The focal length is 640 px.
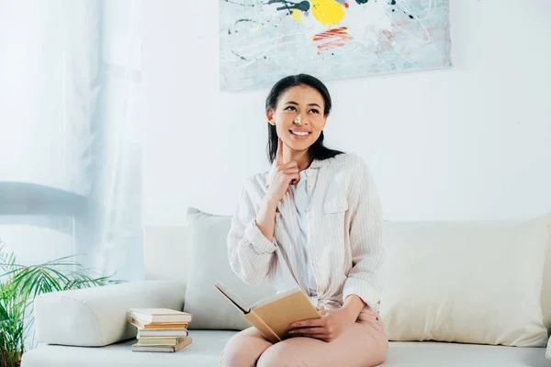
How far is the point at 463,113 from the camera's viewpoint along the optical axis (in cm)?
247

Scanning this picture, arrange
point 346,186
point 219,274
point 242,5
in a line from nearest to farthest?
point 346,186, point 219,274, point 242,5

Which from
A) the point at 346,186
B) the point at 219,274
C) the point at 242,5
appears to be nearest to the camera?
the point at 346,186

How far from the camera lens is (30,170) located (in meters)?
3.08

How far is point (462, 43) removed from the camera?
246 cm

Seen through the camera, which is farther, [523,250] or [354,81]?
[354,81]

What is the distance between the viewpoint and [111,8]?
3.13 m

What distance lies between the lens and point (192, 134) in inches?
117

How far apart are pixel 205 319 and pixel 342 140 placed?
3.00 feet

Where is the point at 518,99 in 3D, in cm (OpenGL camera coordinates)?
(90, 31, -238)

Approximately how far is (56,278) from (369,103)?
5.42ft

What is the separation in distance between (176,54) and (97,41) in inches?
17.3

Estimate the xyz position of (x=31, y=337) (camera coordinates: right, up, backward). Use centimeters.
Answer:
(-116, -73, -307)

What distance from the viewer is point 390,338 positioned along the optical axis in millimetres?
2076

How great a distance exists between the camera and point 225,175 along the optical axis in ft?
9.47

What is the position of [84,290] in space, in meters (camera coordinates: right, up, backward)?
(-0.65, -0.36, -2.19)

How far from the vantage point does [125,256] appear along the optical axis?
310cm

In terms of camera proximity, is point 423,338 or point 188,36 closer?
point 423,338

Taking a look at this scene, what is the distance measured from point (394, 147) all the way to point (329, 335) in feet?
4.01

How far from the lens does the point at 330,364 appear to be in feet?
4.91

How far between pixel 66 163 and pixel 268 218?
1683 millimetres

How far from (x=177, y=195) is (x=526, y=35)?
5.33 ft

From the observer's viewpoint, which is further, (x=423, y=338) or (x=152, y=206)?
(x=152, y=206)
